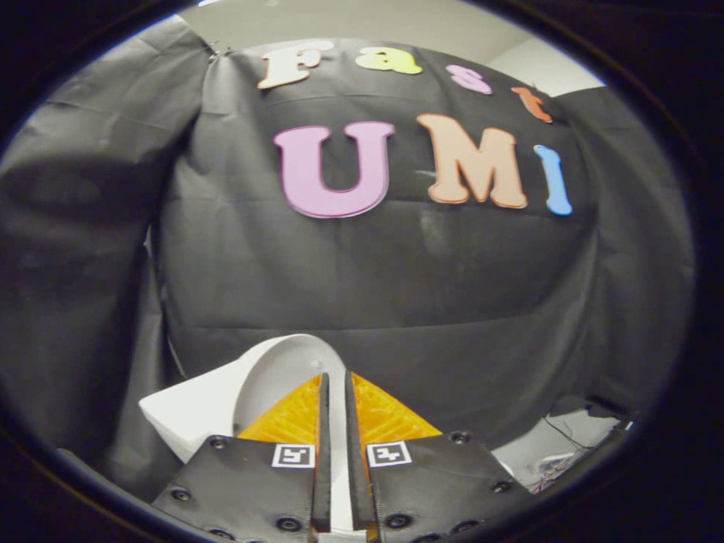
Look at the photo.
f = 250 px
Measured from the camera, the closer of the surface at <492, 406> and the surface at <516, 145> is the surface at <516, 145>.
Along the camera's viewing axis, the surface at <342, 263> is 59.2 cm out.
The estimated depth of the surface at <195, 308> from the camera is 53.4 cm.
